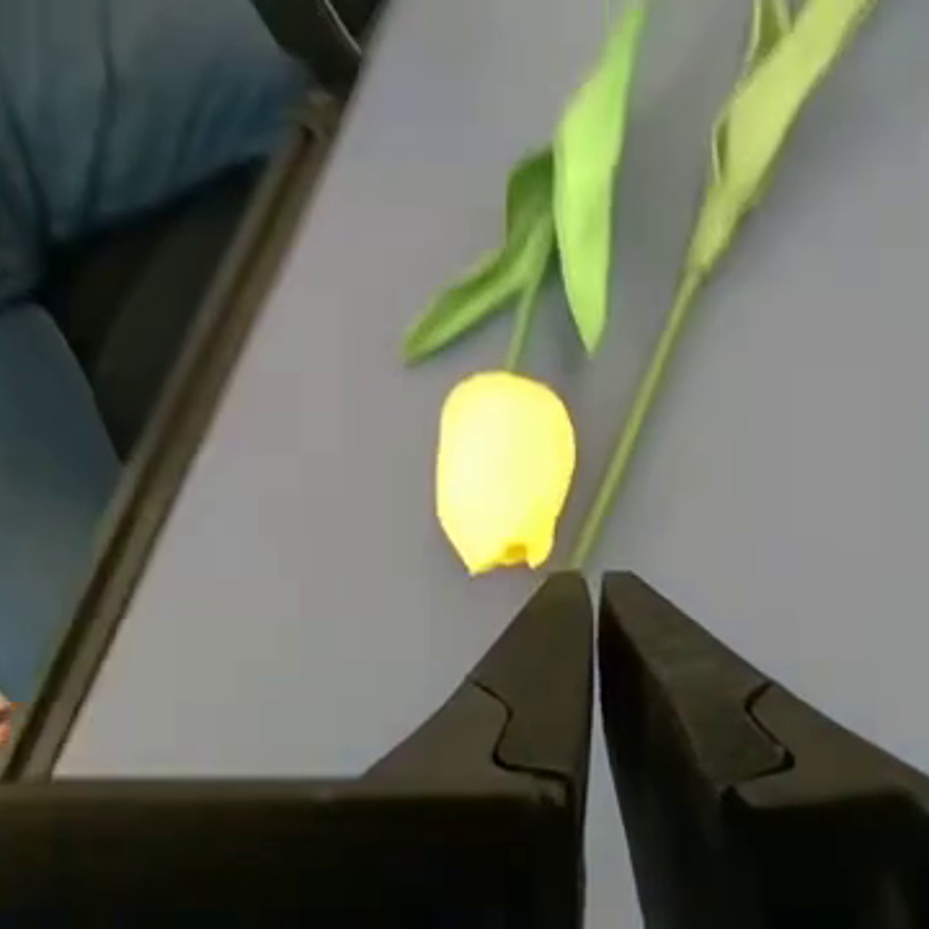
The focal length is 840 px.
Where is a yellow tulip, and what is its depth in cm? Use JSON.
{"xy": [507, 470], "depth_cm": 18.9}
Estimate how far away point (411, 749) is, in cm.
6.3
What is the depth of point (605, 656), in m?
0.09
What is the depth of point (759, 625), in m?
0.20
